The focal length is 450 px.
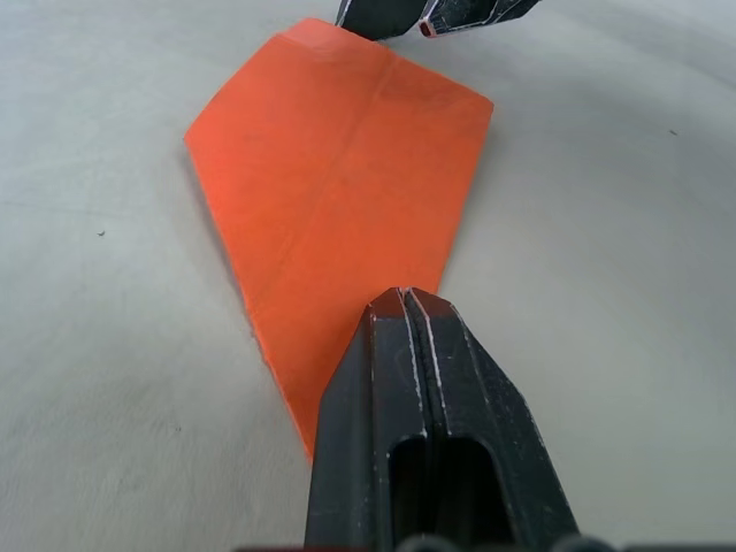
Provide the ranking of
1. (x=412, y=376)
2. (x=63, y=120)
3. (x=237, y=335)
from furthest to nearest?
(x=63, y=120)
(x=237, y=335)
(x=412, y=376)

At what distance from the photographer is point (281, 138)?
0.397ft

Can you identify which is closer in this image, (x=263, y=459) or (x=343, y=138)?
(x=263, y=459)

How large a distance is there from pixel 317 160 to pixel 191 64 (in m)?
0.069

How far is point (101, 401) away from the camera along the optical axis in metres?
0.085

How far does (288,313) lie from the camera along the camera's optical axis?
9.6 cm

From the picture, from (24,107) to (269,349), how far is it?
103 mm

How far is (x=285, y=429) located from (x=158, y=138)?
8.9 cm

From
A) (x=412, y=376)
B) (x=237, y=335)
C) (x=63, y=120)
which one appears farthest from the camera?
(x=63, y=120)

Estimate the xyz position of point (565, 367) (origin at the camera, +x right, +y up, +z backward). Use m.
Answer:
(0.046, -0.022, -0.106)

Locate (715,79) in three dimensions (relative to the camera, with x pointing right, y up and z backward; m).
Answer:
(0.181, 0.102, -0.233)

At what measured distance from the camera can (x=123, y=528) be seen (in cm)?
7.3

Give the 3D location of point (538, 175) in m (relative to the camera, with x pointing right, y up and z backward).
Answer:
(0.056, 0.033, -0.148)

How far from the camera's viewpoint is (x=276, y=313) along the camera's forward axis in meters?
0.096

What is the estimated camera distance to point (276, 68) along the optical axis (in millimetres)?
138

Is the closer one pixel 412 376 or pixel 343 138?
pixel 412 376

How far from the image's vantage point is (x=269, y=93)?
0.131m

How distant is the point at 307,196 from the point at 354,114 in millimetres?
35

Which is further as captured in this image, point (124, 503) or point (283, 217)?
point (283, 217)

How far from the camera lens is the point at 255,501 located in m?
0.079

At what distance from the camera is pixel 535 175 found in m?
0.147

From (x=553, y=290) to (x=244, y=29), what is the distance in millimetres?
146

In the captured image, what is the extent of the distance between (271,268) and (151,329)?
0.092 feet
